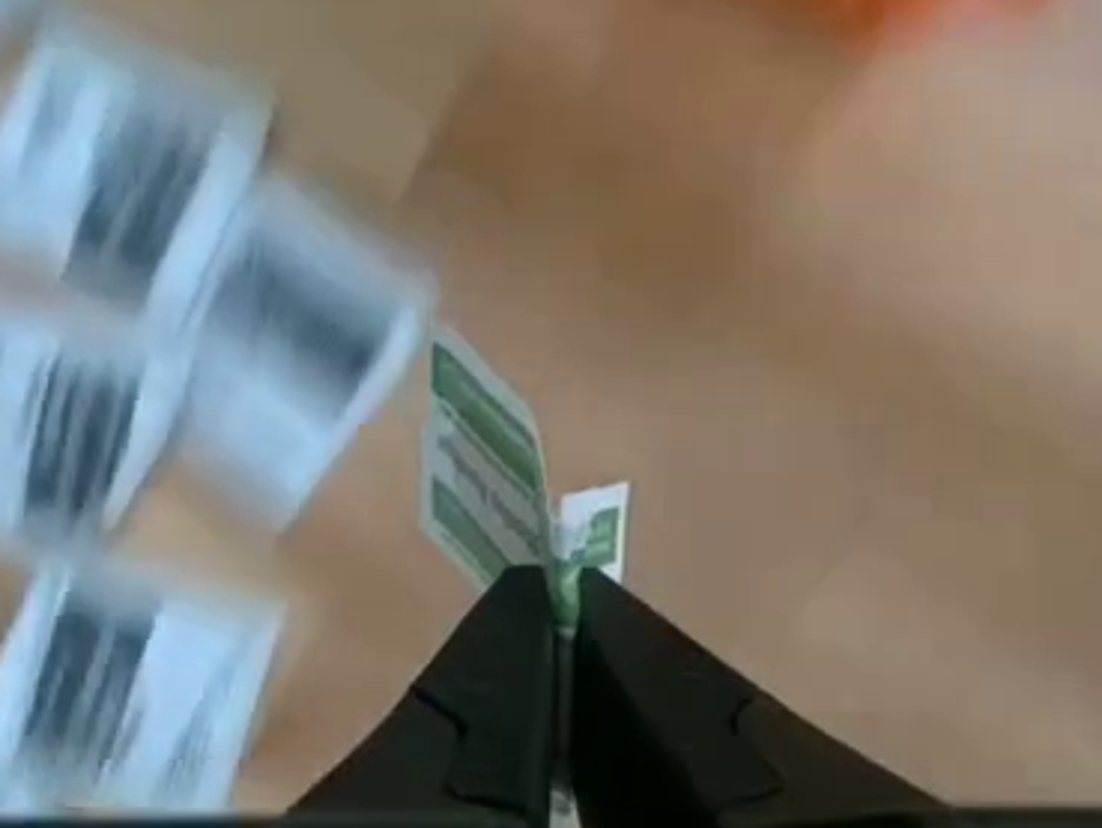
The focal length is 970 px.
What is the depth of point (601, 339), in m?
0.211
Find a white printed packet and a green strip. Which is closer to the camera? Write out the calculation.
White printed packet: pixel (132, 665), depth ≈ 20.8 cm
Green strip: pixel (497, 434), depth ≈ 12.3 cm
Comparison: 12.3 < 20.8
Closer: green strip
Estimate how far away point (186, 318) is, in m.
0.211
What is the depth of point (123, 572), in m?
0.209
